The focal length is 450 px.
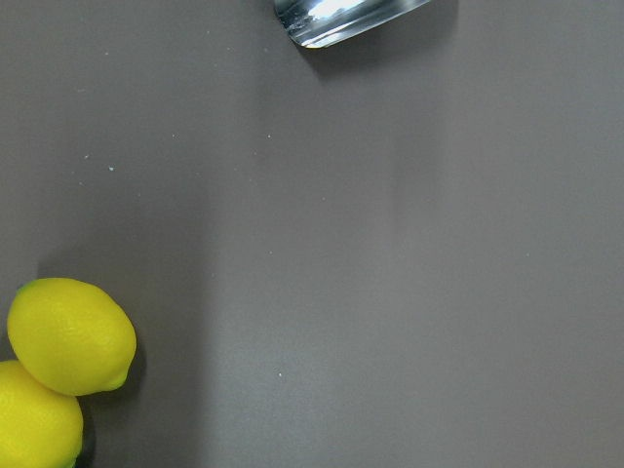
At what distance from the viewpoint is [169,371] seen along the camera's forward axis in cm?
33.8

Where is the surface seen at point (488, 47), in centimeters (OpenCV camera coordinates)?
(13.0, -13.7, 33.3)

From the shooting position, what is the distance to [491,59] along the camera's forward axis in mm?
333

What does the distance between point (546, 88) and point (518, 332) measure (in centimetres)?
18.6

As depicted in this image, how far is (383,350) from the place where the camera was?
343 millimetres

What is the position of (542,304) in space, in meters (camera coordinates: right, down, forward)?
(0.176, 0.055, 0.345)

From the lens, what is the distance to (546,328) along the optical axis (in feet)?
1.137

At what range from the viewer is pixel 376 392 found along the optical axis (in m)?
0.345

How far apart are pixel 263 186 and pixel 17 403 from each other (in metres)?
0.211

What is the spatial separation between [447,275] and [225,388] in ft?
0.616

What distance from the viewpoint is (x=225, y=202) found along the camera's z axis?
0.333 metres

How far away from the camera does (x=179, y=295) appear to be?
335 millimetres

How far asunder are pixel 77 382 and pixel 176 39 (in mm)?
243

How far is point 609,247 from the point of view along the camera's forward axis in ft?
1.131

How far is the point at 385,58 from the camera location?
0.331 m

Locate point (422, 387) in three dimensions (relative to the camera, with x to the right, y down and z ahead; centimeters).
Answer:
(8.4, 11.9, 34.6)

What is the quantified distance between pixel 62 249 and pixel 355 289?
0.218m

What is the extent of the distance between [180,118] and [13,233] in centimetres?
14.9
